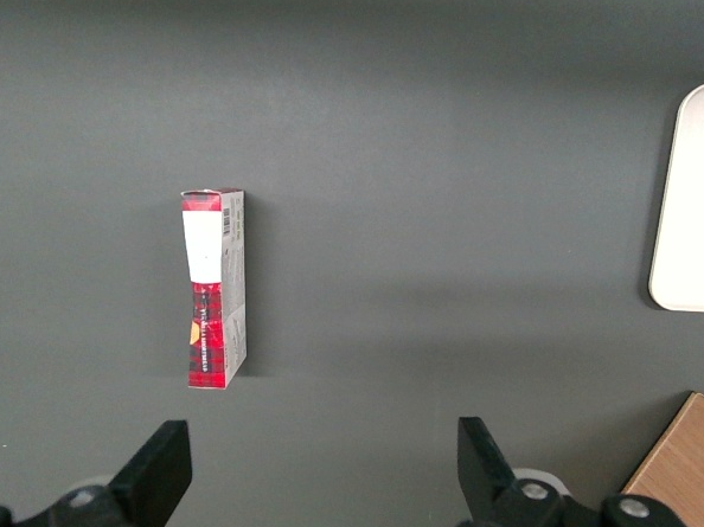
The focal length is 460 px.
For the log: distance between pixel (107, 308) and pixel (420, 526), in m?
About 0.491 m apart.

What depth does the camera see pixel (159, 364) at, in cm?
About 56.1 cm from the camera.

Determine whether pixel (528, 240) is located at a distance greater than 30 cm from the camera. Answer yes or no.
Yes.

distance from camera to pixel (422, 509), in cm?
The camera is 60.0 cm from pixel (422, 509).

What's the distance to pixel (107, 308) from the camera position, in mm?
548 mm or so.

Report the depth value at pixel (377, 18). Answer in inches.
That's 19.4 in.

